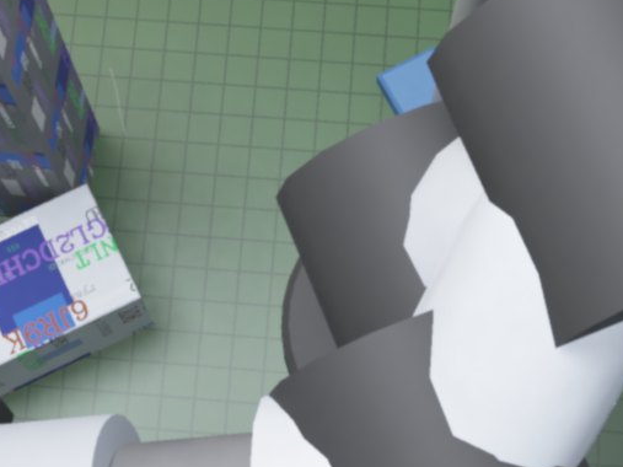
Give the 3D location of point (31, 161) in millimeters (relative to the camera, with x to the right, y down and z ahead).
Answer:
(-131, -34, 689)

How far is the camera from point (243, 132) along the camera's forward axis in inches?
32.12

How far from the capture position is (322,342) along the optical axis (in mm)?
752

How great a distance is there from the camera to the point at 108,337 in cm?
76.7

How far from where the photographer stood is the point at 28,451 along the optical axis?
606 mm

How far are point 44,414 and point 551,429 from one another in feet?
1.066

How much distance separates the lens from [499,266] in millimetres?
536

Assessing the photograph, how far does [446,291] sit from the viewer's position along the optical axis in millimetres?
555

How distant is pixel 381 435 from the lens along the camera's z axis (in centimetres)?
55.2

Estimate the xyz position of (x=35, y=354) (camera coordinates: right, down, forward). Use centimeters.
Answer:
(-13.6, 6.0, 72.6)

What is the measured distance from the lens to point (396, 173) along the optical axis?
1.978 ft

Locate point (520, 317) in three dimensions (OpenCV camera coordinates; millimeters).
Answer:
(74, 30, 532)

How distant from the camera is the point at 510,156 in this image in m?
0.523
